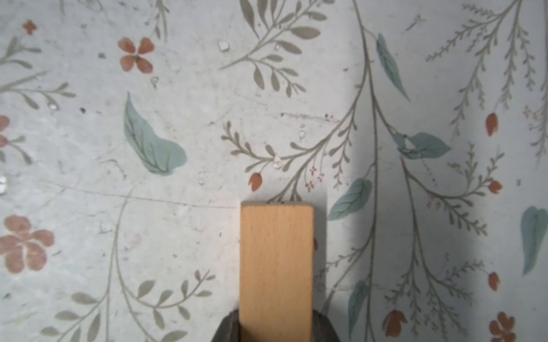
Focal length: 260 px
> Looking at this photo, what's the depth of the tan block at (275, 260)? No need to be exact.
Roughly 0.09 meters from the viewpoint.
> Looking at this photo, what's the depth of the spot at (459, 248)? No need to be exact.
Roughly 0.12 meters from the viewpoint.
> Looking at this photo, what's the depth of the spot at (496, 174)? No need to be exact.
Roughly 0.12 meters from the viewpoint.
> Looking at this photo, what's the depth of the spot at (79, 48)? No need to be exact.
Roughly 0.09 meters from the viewpoint.
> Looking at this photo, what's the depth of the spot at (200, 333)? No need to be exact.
Roughly 0.09 meters from the viewpoint.
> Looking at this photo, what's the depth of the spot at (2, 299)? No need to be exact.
Roughly 0.08 meters from the viewpoint.
